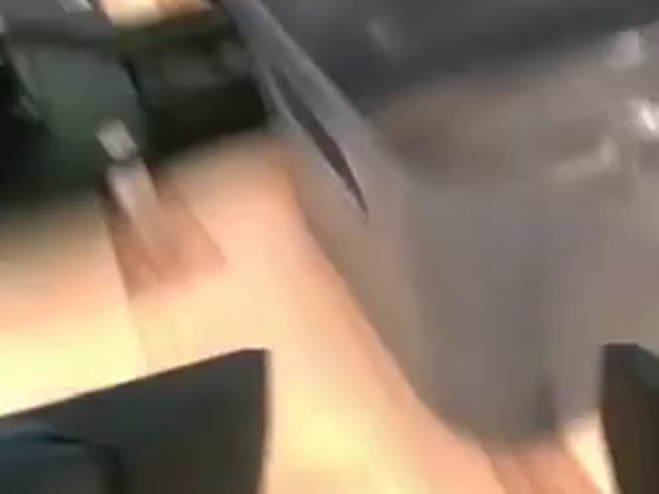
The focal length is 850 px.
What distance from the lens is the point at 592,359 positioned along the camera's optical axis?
185 mm

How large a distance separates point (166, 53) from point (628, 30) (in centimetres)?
16.9

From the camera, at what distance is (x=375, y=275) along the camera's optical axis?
0.20m

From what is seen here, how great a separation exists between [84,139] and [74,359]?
7.1 centimetres

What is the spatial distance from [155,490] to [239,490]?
2.3cm

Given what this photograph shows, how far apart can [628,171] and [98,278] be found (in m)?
0.17

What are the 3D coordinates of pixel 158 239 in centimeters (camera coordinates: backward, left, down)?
(-26.2, 5.3, -0.2)

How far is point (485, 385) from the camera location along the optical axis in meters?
0.18

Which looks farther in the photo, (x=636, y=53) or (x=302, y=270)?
(x=636, y=53)

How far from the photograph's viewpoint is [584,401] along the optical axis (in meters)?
0.20

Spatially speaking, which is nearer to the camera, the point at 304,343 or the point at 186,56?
the point at 304,343

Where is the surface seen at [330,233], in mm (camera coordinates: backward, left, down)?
(-229, 0, -4)

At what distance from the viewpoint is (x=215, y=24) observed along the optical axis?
11.78 inches

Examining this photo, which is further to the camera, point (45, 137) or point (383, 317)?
point (45, 137)

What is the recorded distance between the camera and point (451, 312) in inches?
6.72

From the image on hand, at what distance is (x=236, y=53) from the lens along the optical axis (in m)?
0.29

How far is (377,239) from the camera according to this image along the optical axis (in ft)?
0.59
